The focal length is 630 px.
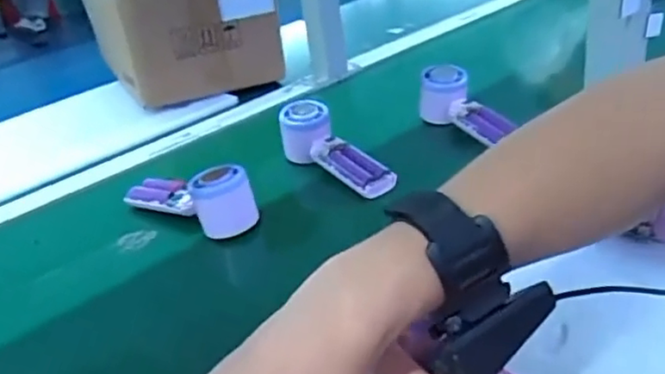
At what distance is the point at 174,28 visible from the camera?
0.845 meters

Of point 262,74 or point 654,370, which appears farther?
point 262,74

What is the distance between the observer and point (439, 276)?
0.288m

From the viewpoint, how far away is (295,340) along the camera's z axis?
281 millimetres

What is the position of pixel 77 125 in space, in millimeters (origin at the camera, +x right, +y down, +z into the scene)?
(-357, -86, 883)

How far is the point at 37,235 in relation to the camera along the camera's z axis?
26.49 inches

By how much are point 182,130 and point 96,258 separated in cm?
25.9

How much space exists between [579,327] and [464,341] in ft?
0.521

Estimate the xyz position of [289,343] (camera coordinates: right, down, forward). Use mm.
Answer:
(-19, 70, 283)

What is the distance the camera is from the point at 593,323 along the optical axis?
16.70 inches

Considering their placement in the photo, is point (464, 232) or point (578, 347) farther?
point (578, 347)

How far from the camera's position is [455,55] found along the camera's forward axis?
1157 millimetres

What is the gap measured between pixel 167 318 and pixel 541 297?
1.176ft

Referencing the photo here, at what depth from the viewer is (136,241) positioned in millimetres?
623

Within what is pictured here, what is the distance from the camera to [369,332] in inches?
11.00

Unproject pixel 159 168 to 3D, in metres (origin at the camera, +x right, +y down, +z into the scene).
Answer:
(-0.216, -0.023, 0.786)

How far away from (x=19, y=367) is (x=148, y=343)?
0.347 ft

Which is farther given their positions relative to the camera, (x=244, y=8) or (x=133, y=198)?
(x=244, y=8)

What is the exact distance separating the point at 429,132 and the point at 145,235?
35.0cm

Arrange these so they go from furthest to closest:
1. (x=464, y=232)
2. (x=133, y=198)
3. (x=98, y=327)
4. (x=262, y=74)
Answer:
(x=262, y=74) → (x=133, y=198) → (x=98, y=327) → (x=464, y=232)

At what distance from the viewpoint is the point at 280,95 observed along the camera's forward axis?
2.958ft

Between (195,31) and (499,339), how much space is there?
676mm

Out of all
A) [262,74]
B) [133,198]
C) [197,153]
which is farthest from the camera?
[262,74]
